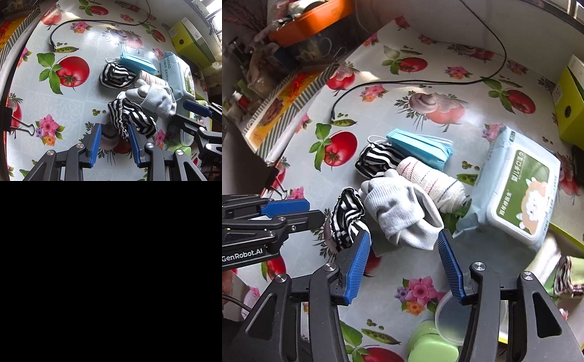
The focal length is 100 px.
### I'm trying to tell which is farther from the camera, the point at 144,75 or the black-and-white striped sock @ 131,120.
The point at 144,75 is deeper.

### Depth estimate for the point at 149,163, please. Round it.
The camera is 6 centimetres from the point at 149,163.

### If I'm looking through this camera, how far away is the grey sock @ 157,102? Round it.
Approximately 15 centimetres.

### When you look at this picture and think about how far things are from the camera, which would you say is nearer, the point at 139,107 or the point at 179,55?
The point at 139,107, by the look of it.

### In three-dimensional space, how far apart are the grey sock @ 157,102 and the black-and-white striped sock @ 131,120? Round it.
Approximately 5 centimetres.

